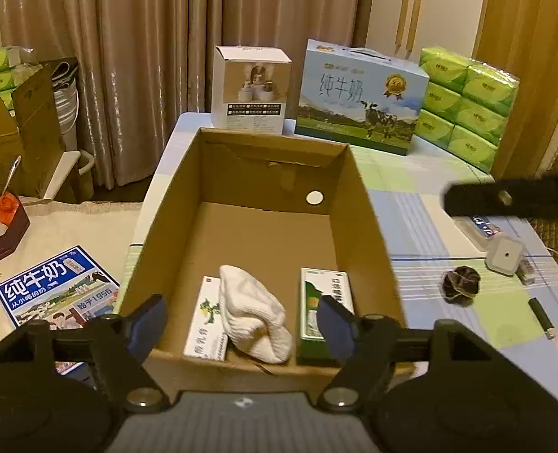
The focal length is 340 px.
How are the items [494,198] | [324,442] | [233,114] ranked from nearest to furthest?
[324,442]
[494,198]
[233,114]

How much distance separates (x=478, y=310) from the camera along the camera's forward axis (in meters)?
0.425

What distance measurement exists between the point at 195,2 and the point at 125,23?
1.139 ft

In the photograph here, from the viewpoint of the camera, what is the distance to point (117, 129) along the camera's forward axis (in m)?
1.512

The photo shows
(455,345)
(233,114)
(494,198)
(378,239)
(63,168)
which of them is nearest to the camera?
(455,345)

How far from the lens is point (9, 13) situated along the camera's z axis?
99.2 cm

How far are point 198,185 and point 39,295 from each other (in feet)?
1.260

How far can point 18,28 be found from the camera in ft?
3.559

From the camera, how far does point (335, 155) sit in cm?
46.2

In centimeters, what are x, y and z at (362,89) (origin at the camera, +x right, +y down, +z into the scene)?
(18.2, -28.9, 66.1)

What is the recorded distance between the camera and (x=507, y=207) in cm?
15.5

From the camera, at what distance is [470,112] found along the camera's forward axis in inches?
28.01

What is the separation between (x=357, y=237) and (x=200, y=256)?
0.203 meters

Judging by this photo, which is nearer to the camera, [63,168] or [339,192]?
[339,192]

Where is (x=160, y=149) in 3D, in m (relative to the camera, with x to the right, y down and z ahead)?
(-0.634, -0.419, 1.707)

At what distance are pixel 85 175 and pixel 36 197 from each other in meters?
0.545

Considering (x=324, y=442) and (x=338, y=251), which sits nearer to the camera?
(x=324, y=442)

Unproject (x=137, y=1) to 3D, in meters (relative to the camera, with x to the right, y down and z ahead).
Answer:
(-0.616, -1.027, 1.171)

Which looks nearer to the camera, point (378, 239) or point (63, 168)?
point (378, 239)

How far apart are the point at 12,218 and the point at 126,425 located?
3.143 feet

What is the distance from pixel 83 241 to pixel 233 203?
19.40 inches

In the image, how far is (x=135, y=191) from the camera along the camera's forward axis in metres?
1.728

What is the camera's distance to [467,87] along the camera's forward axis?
2.234ft
